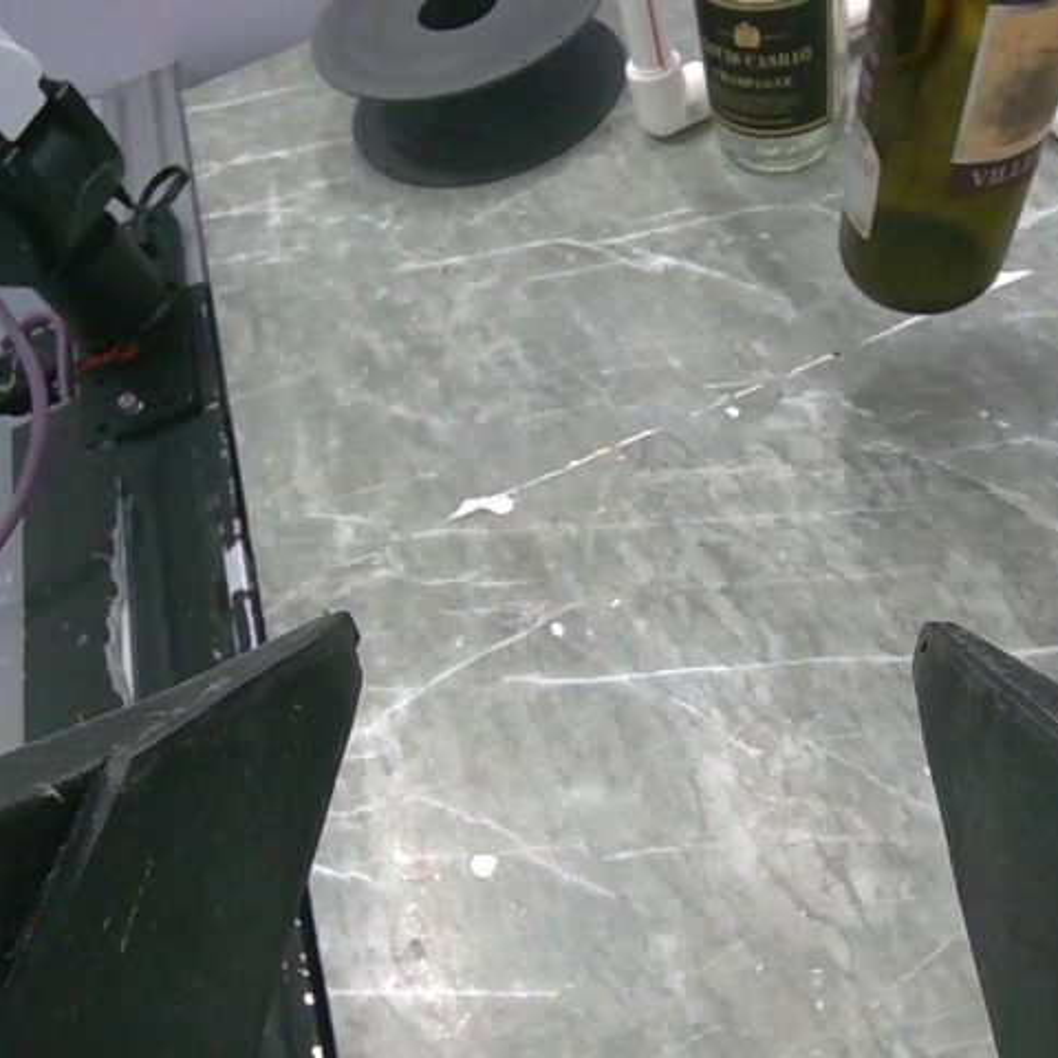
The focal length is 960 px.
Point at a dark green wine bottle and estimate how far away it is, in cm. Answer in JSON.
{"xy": [970, 56], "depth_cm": 31.3}
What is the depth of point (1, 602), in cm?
49.9
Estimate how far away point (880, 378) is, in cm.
48.3
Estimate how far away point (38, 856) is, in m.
0.075
